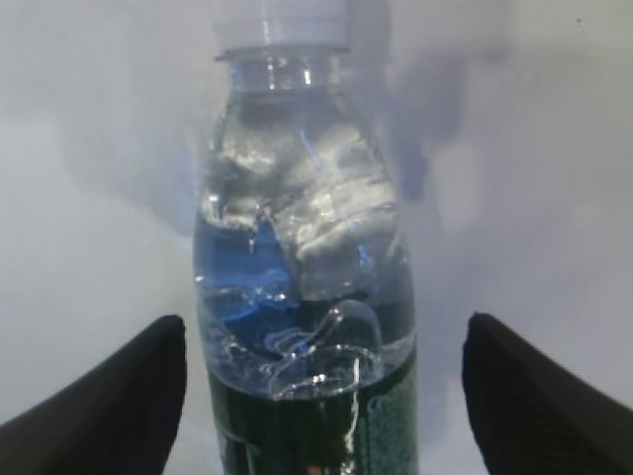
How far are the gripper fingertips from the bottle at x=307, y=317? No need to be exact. roughly 1 centimetre
